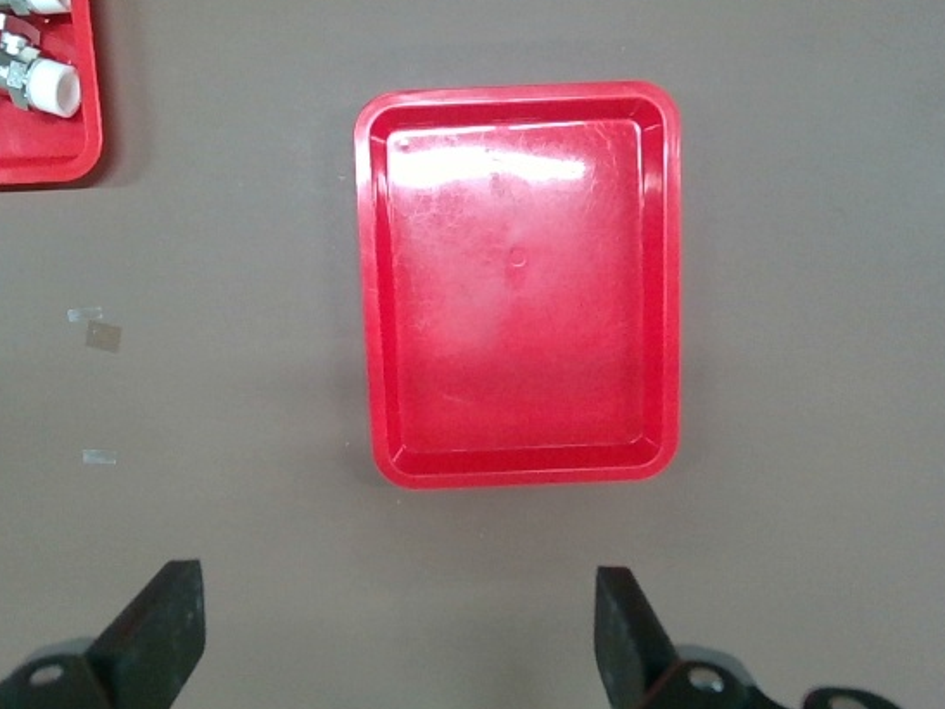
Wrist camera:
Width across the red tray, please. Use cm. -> Something like 26.3 centimeters.
